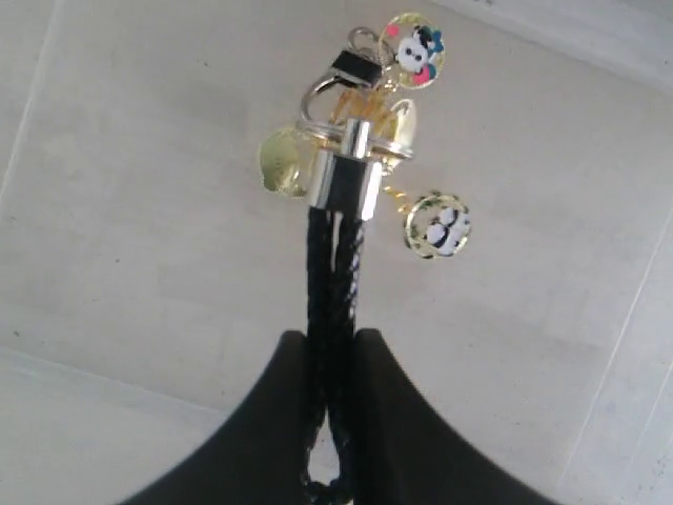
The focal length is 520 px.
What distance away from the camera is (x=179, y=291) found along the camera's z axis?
19.8cm

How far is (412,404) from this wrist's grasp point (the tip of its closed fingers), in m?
0.038

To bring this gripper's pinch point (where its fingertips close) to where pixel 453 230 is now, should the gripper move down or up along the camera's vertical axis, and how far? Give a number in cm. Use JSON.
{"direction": "up", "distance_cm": 3.2}

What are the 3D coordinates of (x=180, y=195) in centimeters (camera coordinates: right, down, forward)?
(-5.8, -1.3, 19.4)

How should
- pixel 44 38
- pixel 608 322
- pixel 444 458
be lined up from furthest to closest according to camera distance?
1. pixel 608 322
2. pixel 44 38
3. pixel 444 458

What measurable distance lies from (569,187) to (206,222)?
142 mm

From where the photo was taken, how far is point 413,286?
0.205m

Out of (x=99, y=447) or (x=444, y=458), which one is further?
(x=99, y=447)

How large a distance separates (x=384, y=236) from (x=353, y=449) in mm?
135

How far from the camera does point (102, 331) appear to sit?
197 mm

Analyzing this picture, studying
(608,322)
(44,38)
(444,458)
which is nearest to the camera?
(444,458)

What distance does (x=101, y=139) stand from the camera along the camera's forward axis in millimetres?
190

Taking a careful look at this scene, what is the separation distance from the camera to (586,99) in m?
0.202

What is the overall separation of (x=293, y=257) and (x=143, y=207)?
5.9 cm

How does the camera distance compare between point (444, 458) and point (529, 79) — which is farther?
point (529, 79)

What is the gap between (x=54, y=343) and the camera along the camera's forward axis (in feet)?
0.643

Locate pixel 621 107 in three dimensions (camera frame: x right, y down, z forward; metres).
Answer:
(0.112, -0.048, 0.204)

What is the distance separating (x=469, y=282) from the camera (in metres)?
0.207

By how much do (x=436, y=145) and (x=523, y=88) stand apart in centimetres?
3.9

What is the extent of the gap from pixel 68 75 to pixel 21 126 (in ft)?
0.082

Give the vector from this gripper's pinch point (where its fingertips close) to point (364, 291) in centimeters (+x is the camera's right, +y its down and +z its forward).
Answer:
(1.2, -0.8, 8.4)

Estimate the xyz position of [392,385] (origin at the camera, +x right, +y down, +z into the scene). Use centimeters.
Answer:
(1.0, 2.7, 9.1)

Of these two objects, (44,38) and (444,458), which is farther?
(44,38)

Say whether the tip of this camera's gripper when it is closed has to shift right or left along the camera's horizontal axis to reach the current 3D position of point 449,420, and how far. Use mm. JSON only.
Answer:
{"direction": "right", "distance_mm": 47}

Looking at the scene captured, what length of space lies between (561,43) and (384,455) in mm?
175

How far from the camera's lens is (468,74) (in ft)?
0.649

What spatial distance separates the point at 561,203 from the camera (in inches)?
8.12
